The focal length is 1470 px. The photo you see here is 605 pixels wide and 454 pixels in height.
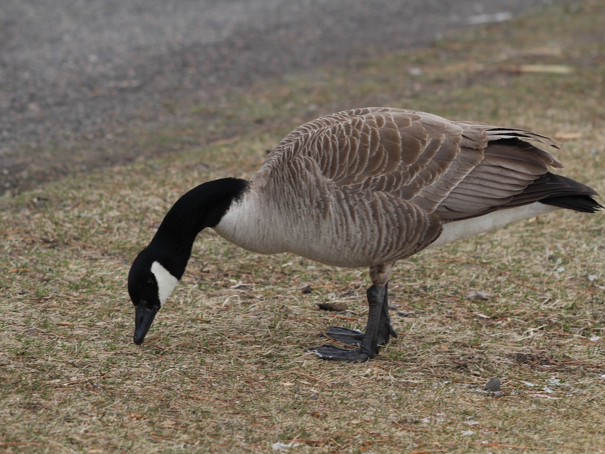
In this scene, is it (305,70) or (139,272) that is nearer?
(139,272)

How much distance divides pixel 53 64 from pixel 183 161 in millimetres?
5909

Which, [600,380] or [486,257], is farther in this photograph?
[486,257]

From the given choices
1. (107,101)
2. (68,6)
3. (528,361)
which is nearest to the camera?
(528,361)

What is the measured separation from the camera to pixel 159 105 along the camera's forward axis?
716 inches

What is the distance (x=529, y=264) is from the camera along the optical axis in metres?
10.9

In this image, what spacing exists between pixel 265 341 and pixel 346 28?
17.3m

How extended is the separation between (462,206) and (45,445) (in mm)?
3108

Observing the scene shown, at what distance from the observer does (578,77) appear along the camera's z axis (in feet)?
66.7

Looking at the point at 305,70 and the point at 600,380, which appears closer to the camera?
the point at 600,380

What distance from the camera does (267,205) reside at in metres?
8.34

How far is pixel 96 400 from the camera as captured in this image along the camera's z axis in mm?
7123

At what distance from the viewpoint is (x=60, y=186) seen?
13.1 metres

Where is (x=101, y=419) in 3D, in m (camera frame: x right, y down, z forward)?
(-0.94, 0.89, 6.83)

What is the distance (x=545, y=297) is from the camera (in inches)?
394

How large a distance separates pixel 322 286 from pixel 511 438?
3677mm

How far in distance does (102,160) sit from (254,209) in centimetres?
687

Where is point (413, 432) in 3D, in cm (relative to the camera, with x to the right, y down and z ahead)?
(52, 97, 694)

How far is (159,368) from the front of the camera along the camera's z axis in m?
7.90

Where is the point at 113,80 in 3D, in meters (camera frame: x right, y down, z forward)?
(-2.52, -1.96, 19.60)

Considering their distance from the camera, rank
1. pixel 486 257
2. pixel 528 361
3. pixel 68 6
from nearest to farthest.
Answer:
1. pixel 528 361
2. pixel 486 257
3. pixel 68 6

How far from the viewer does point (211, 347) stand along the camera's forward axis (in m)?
8.59

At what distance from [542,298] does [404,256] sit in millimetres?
1848
